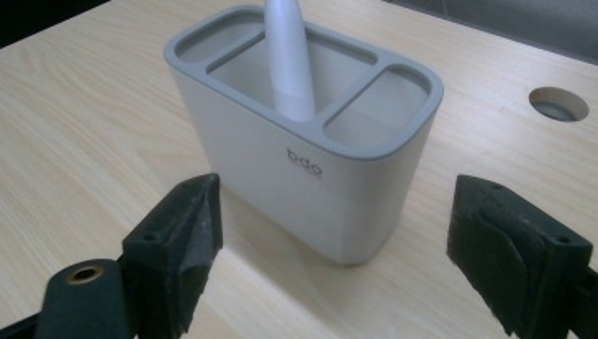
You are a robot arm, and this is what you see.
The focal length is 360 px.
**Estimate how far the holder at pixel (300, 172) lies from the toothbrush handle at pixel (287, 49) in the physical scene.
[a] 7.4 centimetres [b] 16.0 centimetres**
a

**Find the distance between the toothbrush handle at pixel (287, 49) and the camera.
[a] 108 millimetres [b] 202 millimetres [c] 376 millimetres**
b

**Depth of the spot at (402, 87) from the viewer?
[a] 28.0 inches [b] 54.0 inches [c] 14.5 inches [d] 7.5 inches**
d

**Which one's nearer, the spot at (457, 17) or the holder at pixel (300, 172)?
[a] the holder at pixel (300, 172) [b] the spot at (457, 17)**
a

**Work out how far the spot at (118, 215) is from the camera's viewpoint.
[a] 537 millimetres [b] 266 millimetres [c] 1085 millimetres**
b

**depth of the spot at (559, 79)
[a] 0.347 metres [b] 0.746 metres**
a

